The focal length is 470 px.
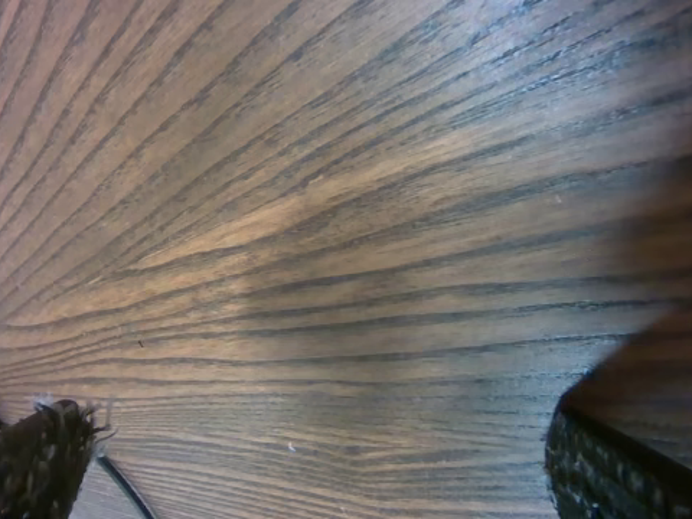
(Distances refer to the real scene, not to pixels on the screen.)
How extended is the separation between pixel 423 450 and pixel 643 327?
0.062 meters

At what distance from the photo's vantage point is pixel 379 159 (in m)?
0.094

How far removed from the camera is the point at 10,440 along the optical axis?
0.071m

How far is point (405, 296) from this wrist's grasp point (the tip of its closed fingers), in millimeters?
33

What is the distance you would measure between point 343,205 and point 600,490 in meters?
0.071

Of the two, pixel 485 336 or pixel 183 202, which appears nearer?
pixel 485 336

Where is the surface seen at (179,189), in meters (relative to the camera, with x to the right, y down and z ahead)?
(-0.046, -0.019, 0.127)

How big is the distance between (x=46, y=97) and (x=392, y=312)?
0.412 feet

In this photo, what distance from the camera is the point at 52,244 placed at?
0.176 meters

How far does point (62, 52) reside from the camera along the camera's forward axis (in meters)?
0.128

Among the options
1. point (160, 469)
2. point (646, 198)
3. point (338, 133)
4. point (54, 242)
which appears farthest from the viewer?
point (160, 469)

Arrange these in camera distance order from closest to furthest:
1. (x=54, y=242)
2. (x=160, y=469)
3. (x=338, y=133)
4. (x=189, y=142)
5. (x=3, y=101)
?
(x=338, y=133) < (x=189, y=142) < (x=3, y=101) < (x=54, y=242) < (x=160, y=469)

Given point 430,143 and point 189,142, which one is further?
point 189,142

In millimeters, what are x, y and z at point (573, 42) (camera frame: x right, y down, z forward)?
(34, -33, 71)

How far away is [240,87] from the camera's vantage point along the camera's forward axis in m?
0.104

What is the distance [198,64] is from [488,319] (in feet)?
0.282

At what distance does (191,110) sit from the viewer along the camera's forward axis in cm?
11.4

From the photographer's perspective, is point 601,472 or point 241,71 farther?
point 241,71

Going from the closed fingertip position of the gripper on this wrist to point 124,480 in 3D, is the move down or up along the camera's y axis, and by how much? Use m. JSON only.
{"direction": "down", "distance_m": 0.081}

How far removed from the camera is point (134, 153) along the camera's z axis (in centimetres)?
13.0

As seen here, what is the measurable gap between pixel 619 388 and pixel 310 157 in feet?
0.250

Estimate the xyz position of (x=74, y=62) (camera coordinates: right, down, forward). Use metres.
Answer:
(-0.077, -0.056, 0.127)

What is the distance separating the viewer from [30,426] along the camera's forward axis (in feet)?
0.250

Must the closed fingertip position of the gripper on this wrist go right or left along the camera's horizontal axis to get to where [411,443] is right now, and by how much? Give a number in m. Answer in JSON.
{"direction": "right", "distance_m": 0.021}

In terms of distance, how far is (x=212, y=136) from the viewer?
0.114 metres

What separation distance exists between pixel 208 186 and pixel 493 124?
0.241 ft

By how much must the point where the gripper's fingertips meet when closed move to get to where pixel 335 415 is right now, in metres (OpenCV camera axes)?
(0.001, 0.010, 0.038)
